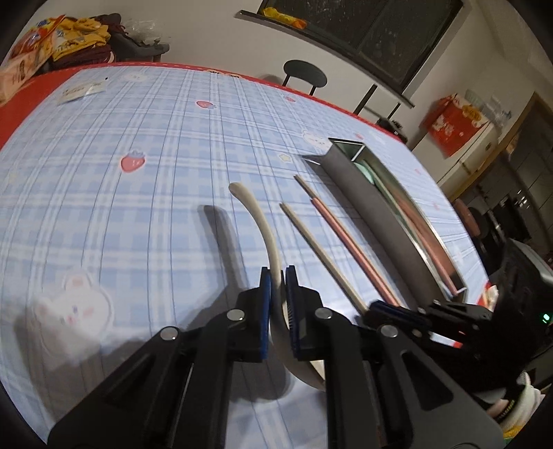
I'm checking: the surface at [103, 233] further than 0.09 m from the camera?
yep

